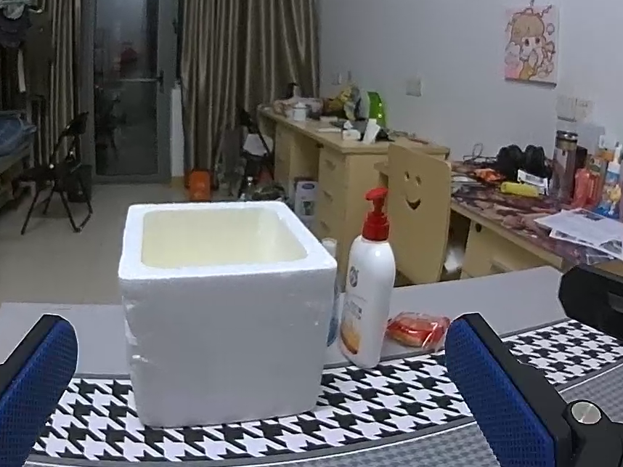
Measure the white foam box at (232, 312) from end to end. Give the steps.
True span ≈ 16.4 cm
Edge pixels: (125, 316), (331, 310)
Span in the image = √((331 − 125)² + (316 − 310)²) = 206 px
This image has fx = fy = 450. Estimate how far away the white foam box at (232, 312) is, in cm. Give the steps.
Depth = focal length × true span / span in the image = 450 × 16.4 / 206 = 35.8 cm
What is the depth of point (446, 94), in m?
2.04
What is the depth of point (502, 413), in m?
0.07
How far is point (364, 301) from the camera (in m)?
0.44
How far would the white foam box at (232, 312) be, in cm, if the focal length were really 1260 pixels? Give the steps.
Depth = focal length × true span / span in the image = 1260 × 16.4 / 206 = 100.3 cm
